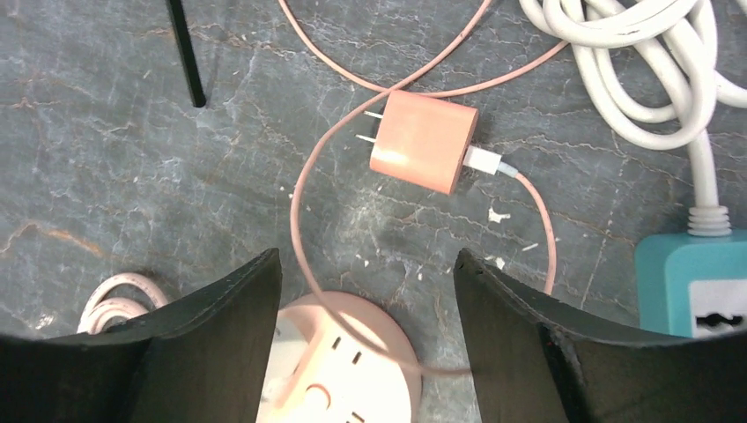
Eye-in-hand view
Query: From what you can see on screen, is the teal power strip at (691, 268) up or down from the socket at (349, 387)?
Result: Up.
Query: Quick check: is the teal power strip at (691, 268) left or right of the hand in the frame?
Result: Right.
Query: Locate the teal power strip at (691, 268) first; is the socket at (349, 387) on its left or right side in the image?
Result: Left.
